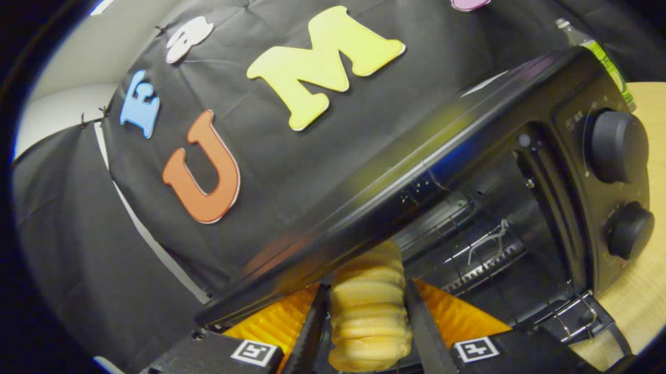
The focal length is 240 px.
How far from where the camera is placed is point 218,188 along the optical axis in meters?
0.61

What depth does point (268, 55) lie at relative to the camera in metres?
0.56

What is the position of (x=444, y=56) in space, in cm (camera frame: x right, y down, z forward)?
(22.5, -32.8, 40.3)

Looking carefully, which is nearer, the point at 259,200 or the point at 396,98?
the point at 396,98

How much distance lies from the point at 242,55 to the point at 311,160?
1.486 ft

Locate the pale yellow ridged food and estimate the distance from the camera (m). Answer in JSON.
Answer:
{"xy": [369, 306], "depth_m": 0.110}

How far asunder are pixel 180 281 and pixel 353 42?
0.98 metres

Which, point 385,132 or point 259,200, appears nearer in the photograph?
point 385,132

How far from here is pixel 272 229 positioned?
0.57 meters

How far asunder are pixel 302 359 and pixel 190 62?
3.102 ft

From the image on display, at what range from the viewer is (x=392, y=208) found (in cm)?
7.2

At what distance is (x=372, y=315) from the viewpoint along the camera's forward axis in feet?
0.34

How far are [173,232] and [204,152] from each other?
0.35 m

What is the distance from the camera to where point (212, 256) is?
651 mm

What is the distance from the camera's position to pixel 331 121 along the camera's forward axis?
50.0 centimetres

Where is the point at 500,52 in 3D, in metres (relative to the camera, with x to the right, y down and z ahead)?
(0.358, -0.362, 0.362)

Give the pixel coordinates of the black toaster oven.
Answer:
(477, 167)

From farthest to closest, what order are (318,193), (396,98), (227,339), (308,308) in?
(318,193) > (396,98) > (308,308) > (227,339)

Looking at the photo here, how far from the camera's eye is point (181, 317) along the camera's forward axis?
560 millimetres
